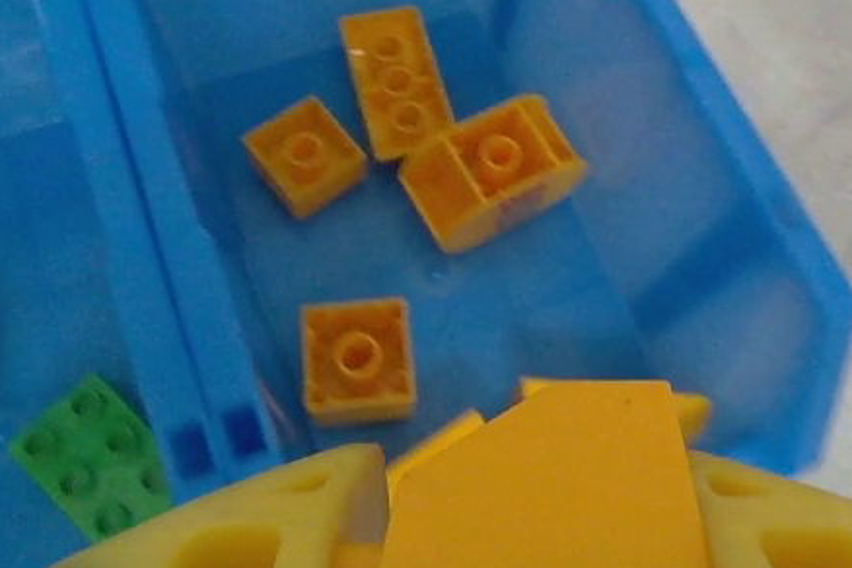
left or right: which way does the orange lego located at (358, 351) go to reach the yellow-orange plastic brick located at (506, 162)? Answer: Right
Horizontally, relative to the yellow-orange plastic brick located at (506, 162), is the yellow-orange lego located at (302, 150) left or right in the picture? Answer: Left
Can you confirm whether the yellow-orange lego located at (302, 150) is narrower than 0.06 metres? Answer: Yep
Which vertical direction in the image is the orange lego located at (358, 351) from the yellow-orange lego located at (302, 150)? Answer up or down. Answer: Down
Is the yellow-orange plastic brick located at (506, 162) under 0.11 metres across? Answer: Yep
